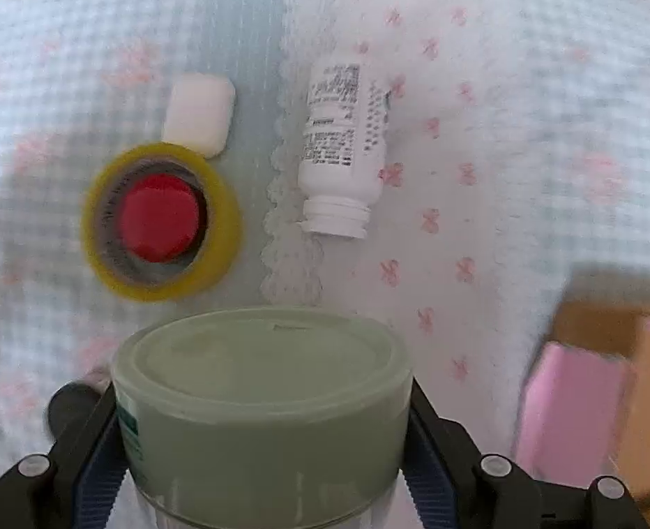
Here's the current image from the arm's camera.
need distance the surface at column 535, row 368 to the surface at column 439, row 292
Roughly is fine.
3 inches
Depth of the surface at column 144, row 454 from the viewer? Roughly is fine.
3 inches
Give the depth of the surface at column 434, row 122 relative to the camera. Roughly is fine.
10 inches
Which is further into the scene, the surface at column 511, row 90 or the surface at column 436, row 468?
the surface at column 511, row 90
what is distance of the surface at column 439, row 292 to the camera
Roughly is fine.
10 inches
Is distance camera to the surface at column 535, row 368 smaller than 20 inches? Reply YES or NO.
YES
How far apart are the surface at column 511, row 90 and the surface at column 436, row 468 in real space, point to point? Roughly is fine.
11 inches
